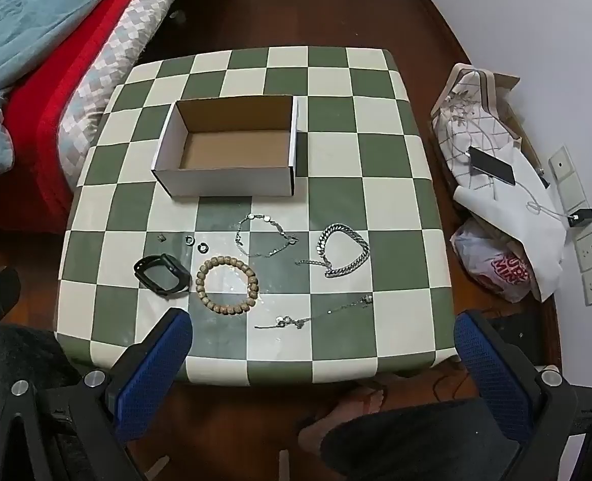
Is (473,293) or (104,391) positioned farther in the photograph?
(473,293)

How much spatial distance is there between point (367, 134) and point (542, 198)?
56.7 centimetres

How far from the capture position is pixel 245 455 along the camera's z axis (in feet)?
2.156

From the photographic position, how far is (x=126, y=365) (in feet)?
0.249

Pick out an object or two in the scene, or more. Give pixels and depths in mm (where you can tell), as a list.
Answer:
- fine chain (321,316)
- heavy silver link bracelet (343,250)
- open cardboard box (229,151): 438 mm
- wooden bead bracelet (227,285)
- black watch band (162,275)

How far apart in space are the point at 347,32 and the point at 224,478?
1731 mm

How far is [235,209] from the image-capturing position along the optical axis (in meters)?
0.408

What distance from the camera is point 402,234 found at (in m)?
0.390

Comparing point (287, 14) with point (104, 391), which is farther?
point (287, 14)

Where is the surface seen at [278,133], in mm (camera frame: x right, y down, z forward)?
(-28, -158, 446)

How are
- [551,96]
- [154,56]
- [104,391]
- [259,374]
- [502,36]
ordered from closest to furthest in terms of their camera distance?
[104,391], [259,374], [551,96], [502,36], [154,56]

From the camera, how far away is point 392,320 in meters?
0.354

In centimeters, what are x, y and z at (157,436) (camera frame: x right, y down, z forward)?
(-38.6, 53.5, 66.8)

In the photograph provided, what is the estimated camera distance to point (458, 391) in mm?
727

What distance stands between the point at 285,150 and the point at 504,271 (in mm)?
603

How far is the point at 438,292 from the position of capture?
0.363 meters

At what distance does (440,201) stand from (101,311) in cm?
90.9

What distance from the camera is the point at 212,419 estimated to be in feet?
2.266
